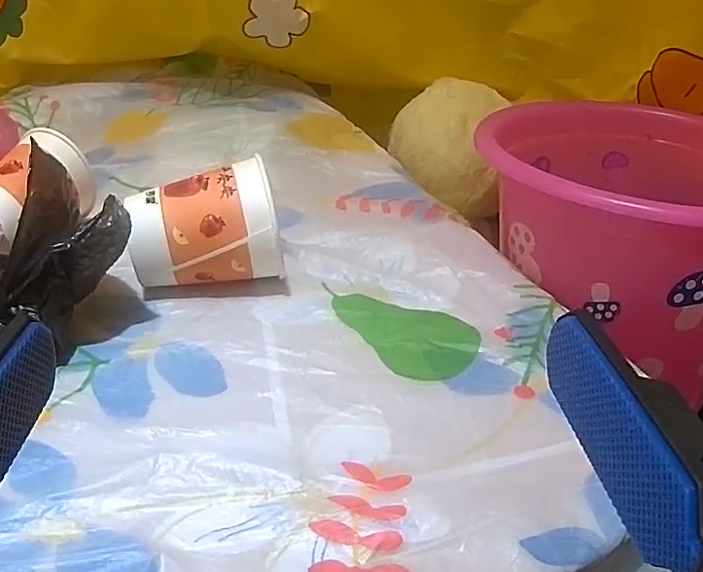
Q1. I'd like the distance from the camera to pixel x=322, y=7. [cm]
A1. About 53.2 cm

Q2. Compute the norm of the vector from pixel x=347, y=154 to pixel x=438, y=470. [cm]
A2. About 31.7 cm

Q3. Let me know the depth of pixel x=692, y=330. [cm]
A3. About 31.1 cm

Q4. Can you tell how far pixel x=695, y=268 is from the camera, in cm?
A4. About 28.6 cm

